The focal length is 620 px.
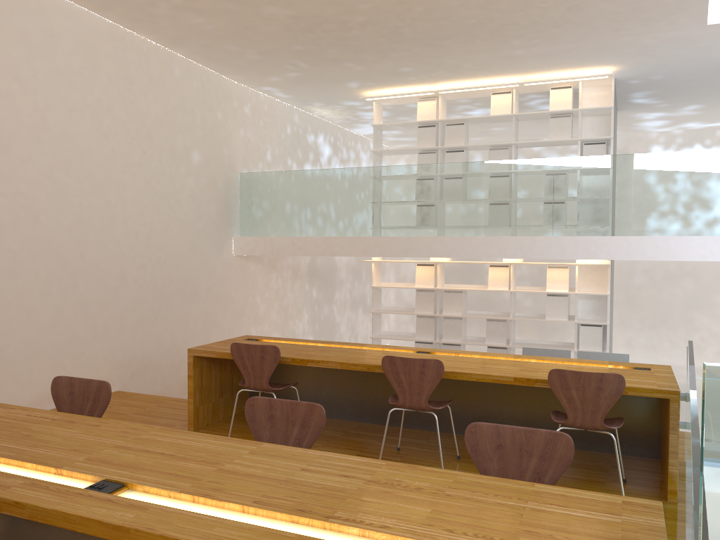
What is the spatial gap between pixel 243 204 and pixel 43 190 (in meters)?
2.74

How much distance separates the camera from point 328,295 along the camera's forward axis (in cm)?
985

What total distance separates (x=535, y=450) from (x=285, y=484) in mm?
914

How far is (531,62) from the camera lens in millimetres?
6592

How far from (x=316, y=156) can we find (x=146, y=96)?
11.9 ft

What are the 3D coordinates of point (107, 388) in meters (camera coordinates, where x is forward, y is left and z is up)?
(2.98, 1.20, -0.57)

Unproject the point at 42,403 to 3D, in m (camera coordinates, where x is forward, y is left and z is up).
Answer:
(5.04, 2.57, -1.08)

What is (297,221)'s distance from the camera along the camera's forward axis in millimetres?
7222

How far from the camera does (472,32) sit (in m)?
5.78

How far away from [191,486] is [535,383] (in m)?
2.23

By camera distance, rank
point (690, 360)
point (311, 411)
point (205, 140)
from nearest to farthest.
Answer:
point (311, 411) → point (690, 360) → point (205, 140)

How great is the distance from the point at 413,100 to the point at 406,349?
173 inches

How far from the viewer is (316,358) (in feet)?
13.6

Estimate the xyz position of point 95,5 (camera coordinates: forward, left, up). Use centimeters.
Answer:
(531, 225, 225)

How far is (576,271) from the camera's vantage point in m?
7.07

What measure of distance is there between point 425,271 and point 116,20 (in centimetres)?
439

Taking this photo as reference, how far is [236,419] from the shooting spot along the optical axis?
4849mm

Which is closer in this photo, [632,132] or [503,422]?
[503,422]

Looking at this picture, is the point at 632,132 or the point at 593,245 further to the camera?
the point at 632,132

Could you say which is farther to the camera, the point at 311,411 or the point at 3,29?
the point at 3,29

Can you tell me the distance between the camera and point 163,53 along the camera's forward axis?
20.6 feet

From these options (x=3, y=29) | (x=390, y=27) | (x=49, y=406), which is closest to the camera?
(x=3, y=29)

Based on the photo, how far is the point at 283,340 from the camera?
4916 mm
